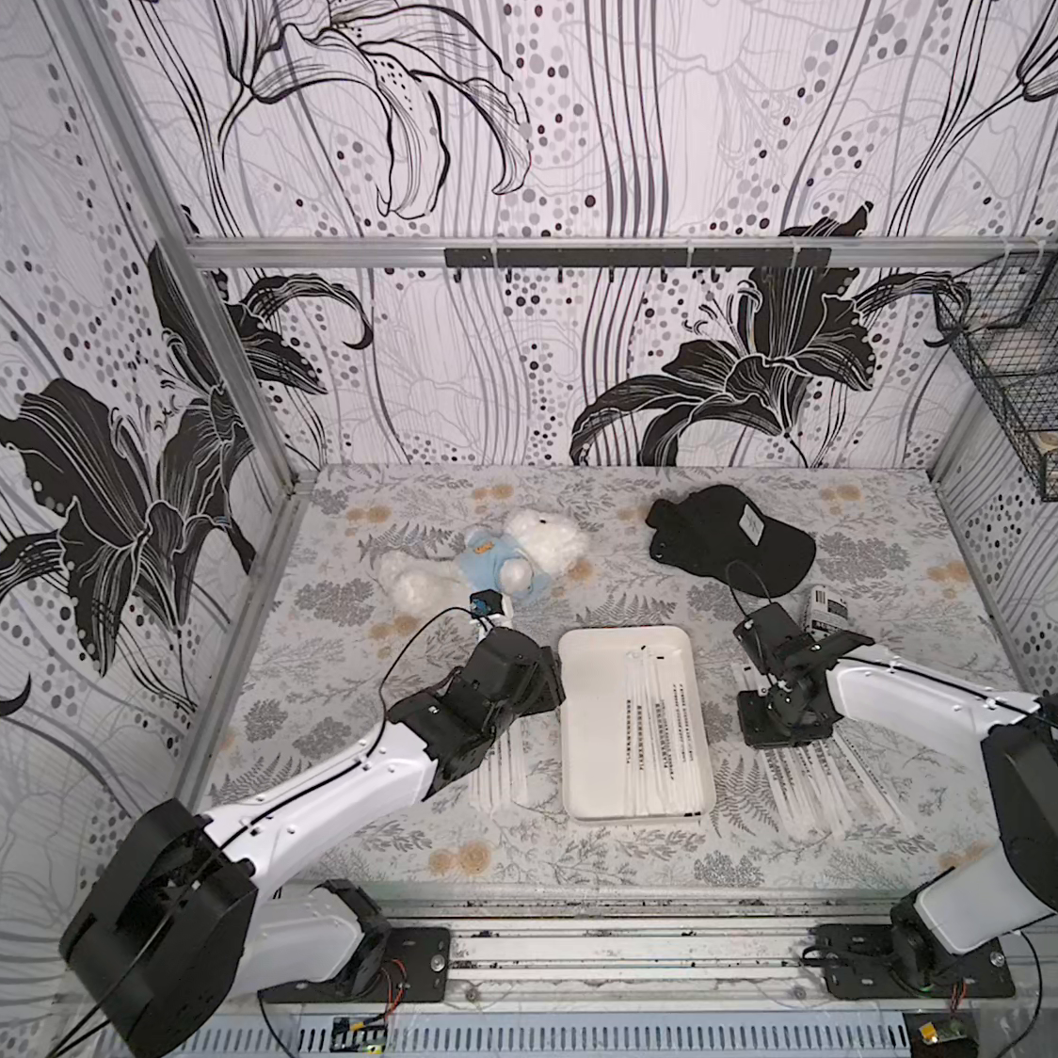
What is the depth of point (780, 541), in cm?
111.4
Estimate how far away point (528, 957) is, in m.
0.771
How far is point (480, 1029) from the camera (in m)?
0.720
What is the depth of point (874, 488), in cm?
122.1
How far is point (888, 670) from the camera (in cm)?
60.4
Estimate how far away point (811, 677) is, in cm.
66.0
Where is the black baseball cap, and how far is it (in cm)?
(719, 533), 107.4 cm
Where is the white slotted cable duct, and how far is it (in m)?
(789, 1038), 0.712 m
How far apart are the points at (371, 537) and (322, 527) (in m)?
0.091
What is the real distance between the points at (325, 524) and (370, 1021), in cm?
72.8
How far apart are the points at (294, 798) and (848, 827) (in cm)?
66.2
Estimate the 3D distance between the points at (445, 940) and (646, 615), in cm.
50.7
